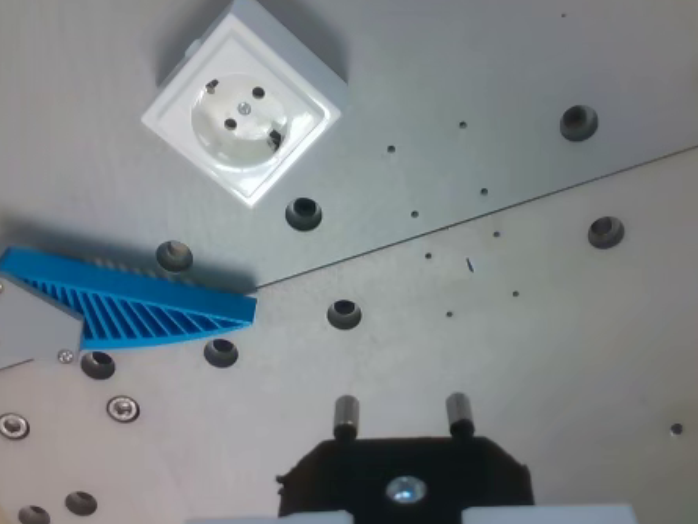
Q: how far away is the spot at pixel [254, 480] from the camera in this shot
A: 21.6 in
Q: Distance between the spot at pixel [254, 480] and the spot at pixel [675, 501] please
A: 9.5 in
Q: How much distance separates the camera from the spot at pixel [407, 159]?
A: 18.2 in
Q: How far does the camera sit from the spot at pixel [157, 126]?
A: 15.9 in
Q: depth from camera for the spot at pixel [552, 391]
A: 20.6 in
